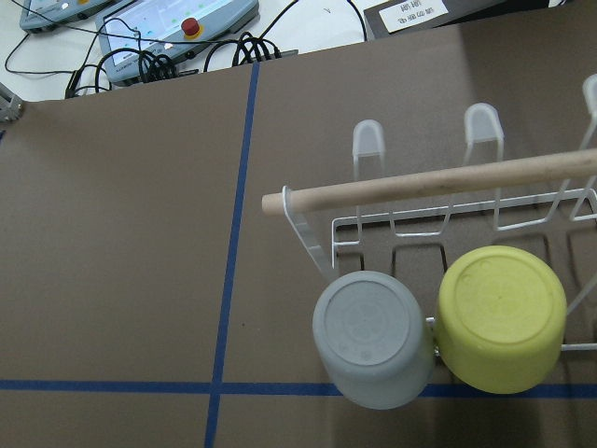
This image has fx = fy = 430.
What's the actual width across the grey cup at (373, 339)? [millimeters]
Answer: 56 millimeters
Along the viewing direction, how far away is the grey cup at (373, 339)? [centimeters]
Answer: 21.6 centimeters
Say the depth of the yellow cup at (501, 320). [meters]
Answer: 0.203 meters
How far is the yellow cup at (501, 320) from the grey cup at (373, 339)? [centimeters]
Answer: 6.1 centimeters
